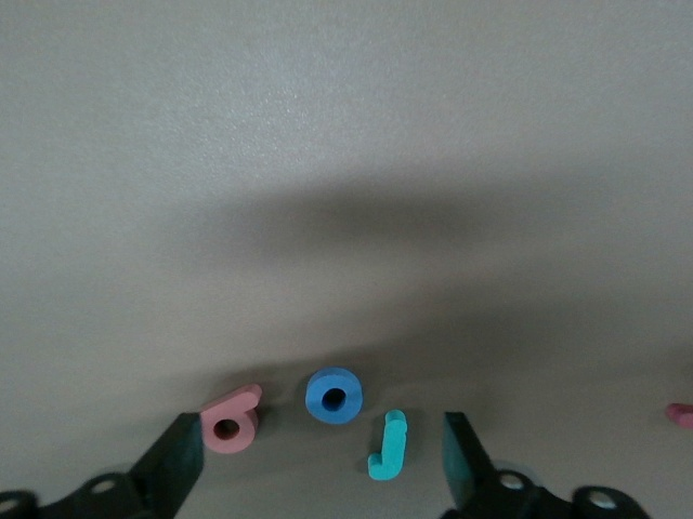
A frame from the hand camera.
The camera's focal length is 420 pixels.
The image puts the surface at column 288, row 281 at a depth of 18.0 centimetres.
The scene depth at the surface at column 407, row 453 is 20.1 centimetres.
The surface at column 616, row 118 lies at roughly 16.8 centimetres from the camera.
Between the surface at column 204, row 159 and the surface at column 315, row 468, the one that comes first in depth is the surface at column 204, row 159.
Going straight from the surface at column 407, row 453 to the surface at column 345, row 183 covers 13.1 centimetres.
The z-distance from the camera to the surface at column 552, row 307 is 18.6 centimetres.
